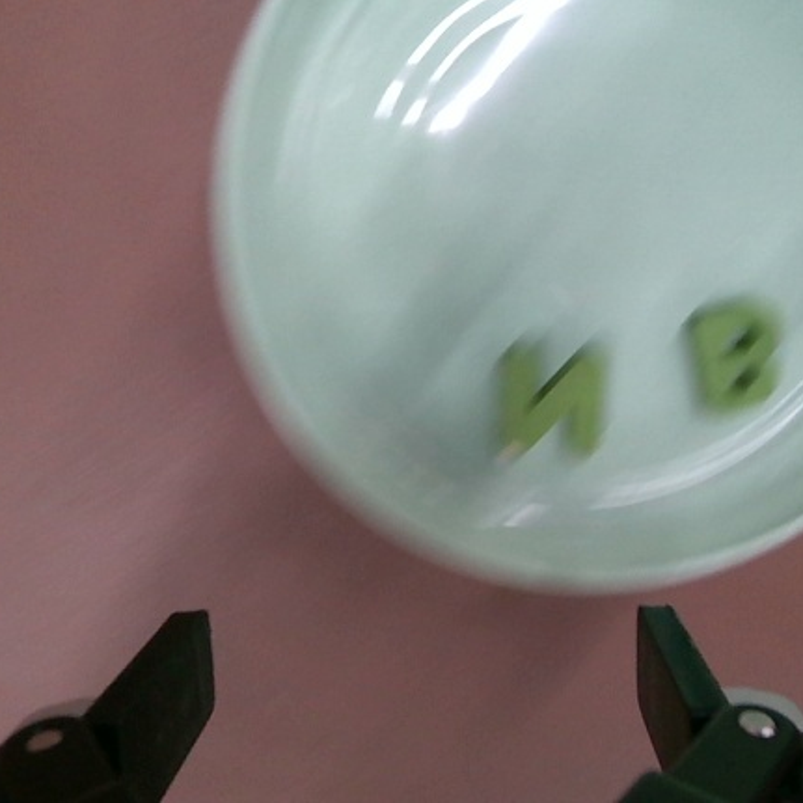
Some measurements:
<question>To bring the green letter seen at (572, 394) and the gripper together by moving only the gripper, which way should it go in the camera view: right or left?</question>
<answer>Right</answer>
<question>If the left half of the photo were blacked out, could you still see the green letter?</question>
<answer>Yes</answer>
